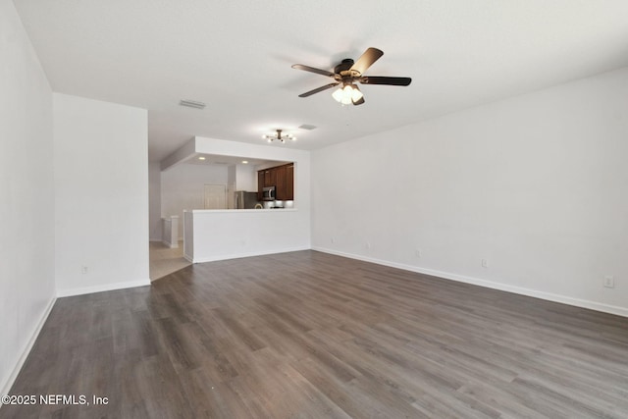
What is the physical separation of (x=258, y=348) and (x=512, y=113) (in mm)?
4372

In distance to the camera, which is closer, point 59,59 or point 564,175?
point 59,59

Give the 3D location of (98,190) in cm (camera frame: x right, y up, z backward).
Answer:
(-302, 26, -392)

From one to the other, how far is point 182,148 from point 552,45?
7059mm

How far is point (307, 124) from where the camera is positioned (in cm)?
517

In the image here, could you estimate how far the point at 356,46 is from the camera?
2586 millimetres

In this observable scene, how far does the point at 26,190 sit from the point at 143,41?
1.65 metres

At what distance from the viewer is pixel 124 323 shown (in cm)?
290

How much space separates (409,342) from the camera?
2500mm

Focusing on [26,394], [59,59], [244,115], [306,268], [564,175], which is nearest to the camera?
[26,394]

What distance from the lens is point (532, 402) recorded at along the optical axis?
1747 millimetres

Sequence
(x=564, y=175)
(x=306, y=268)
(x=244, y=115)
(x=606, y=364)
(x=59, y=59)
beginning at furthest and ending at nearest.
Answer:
(x=306, y=268), (x=244, y=115), (x=564, y=175), (x=59, y=59), (x=606, y=364)

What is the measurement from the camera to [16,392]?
1.84m

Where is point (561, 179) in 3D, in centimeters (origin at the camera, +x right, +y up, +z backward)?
(309, 38, -349)

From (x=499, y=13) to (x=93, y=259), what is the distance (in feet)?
17.4

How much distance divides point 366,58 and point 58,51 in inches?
115

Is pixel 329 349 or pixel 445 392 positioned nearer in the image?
pixel 445 392

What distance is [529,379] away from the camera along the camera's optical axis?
198cm

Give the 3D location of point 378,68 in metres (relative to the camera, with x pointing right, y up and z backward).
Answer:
(0.70, 1.53, -3.03)

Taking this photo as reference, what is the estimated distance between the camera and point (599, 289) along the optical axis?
3.24m

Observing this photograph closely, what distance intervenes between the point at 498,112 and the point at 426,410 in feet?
13.2

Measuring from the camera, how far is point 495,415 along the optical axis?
164 centimetres

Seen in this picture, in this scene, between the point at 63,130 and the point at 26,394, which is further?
the point at 63,130
